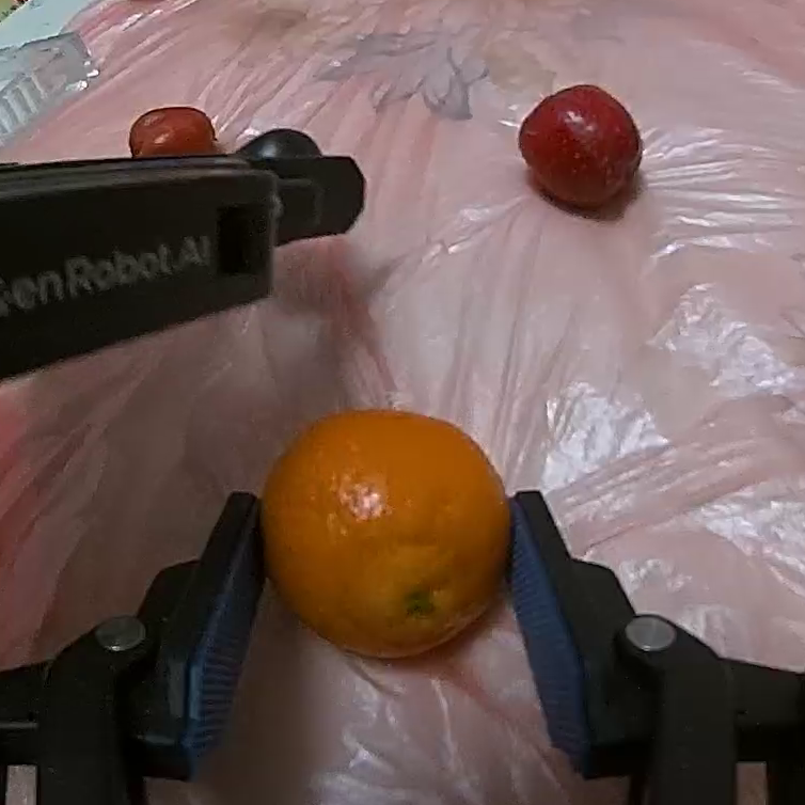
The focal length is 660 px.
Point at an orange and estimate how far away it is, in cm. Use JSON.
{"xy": [381, 509], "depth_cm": 9.8}
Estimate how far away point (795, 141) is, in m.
0.17
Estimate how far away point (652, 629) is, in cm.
7.2
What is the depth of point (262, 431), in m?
0.15
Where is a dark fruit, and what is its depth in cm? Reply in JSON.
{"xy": [577, 139], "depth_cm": 16.7}
